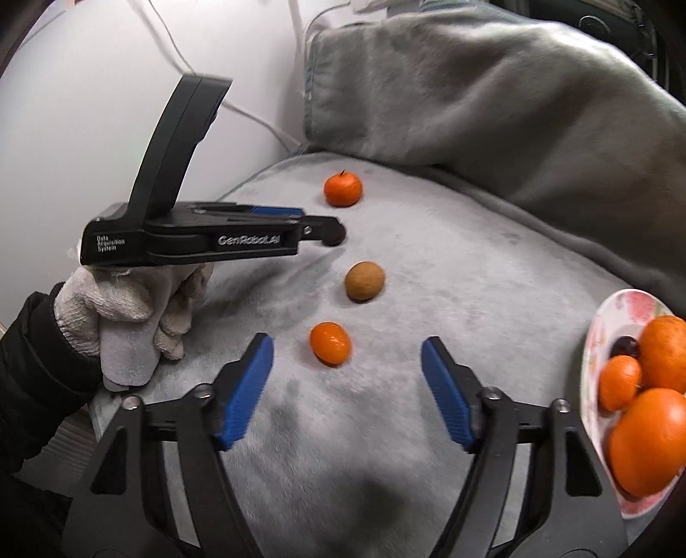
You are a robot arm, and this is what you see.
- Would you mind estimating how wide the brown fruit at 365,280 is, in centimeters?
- about 3.2 centimeters
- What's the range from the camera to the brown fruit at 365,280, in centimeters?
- about 18.2 centimeters
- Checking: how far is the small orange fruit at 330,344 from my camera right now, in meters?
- about 0.154 meters
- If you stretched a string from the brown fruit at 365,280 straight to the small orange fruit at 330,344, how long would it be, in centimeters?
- about 5.2 centimeters
